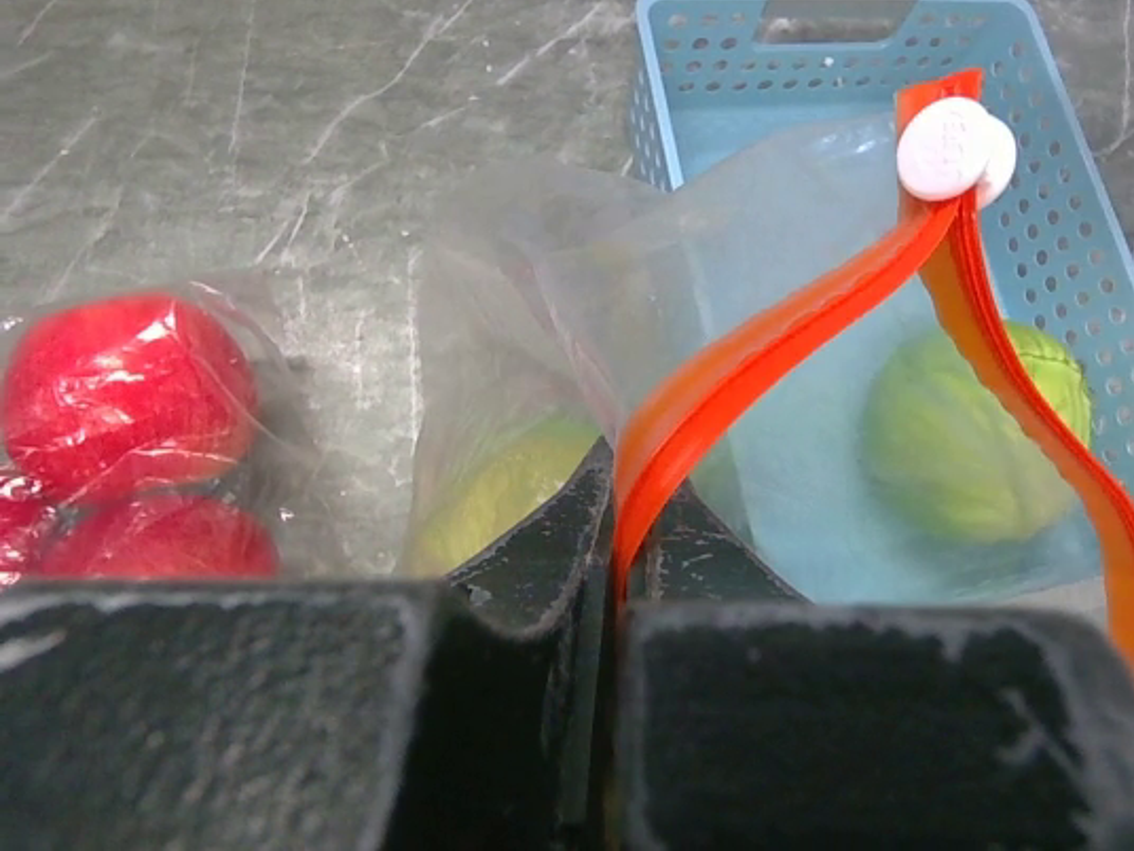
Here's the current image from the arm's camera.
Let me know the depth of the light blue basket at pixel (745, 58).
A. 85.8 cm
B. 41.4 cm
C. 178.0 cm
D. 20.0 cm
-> B.
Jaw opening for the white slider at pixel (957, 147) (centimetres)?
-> 1.8 cm
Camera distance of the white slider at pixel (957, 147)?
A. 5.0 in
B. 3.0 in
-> A.
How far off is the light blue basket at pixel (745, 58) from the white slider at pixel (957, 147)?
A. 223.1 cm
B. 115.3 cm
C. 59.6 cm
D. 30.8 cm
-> D.
